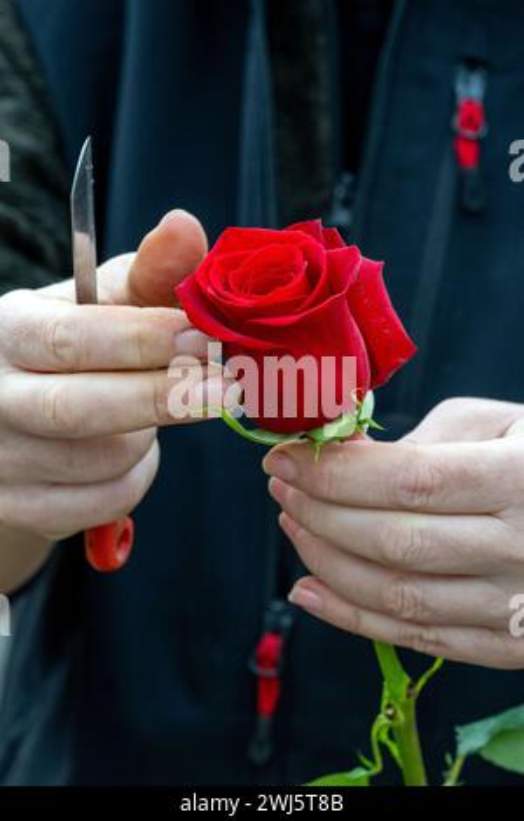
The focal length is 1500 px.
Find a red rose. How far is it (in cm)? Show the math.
Location: (297, 311)
Edges: (203, 261), (399, 365)
Size in pixels = √((399 - 203)² + (365 - 261)²) = 222 px
Real size ≈ 6.3 cm
Depth = focal length × real size / size in pixels = 1500 × 6.3 / 222 = 42.6 cm
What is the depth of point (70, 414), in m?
0.473
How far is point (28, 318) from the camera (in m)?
0.475
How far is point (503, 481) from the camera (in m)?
0.483
